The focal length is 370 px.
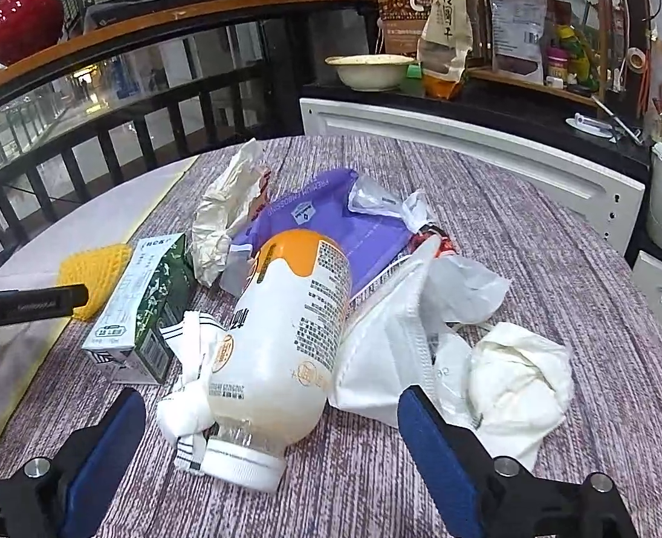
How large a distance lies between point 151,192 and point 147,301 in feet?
1.106

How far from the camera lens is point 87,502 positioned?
5.8 cm

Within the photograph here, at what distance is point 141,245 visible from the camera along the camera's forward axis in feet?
0.909

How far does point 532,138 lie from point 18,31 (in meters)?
1.099

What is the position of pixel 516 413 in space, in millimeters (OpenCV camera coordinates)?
(101, 73, 169)

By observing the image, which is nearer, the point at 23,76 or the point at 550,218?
the point at 550,218

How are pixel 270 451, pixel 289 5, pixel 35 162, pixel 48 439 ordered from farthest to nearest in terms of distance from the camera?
pixel 35 162 > pixel 289 5 > pixel 48 439 > pixel 270 451

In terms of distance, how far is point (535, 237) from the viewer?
1.081 ft

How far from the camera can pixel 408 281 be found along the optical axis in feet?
0.540

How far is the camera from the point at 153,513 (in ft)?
0.496

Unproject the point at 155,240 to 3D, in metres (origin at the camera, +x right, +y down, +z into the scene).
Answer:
(-0.142, -0.025, 0.280)

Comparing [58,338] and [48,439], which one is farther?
[58,338]

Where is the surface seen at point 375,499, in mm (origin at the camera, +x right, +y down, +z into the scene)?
(26, 114, 160)

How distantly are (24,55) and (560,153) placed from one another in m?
1.146

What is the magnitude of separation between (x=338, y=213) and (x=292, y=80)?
1170 mm

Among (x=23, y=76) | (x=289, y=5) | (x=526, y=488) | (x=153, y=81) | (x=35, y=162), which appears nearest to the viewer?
(x=526, y=488)

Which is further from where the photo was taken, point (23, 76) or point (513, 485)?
point (23, 76)

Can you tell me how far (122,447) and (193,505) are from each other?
0.108 metres

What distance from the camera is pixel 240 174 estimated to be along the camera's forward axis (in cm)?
28.0

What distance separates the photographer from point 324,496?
163 mm

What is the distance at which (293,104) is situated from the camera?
52.63 inches

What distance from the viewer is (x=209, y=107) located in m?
1.296

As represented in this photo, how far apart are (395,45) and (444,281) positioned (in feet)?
2.925
